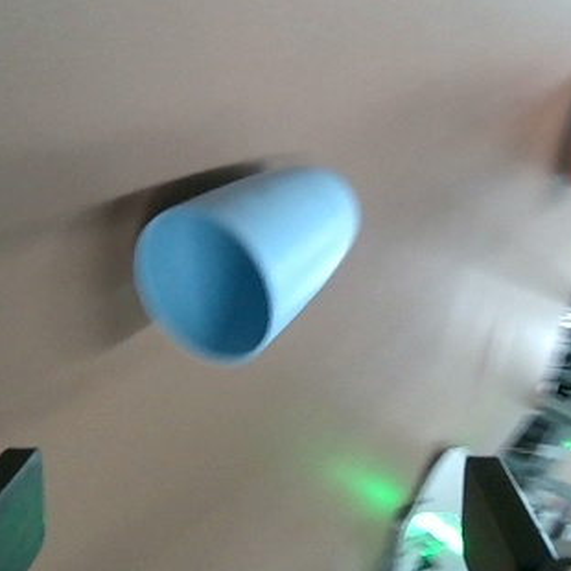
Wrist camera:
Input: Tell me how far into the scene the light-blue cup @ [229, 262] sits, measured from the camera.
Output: 14.3 in.
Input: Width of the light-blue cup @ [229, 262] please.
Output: 2.9 in.
